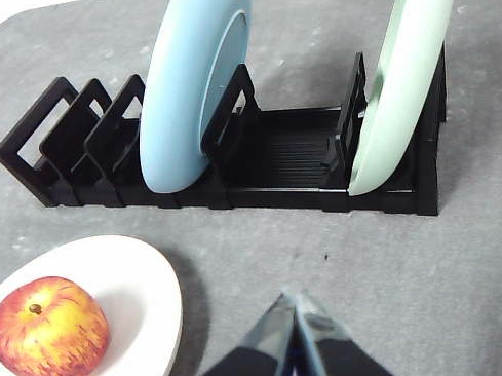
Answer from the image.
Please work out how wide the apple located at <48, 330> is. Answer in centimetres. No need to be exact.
8 cm
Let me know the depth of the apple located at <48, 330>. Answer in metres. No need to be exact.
0.31 m
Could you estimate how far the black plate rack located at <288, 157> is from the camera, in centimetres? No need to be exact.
44 cm
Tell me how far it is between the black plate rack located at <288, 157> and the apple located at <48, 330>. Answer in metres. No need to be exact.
0.24 m
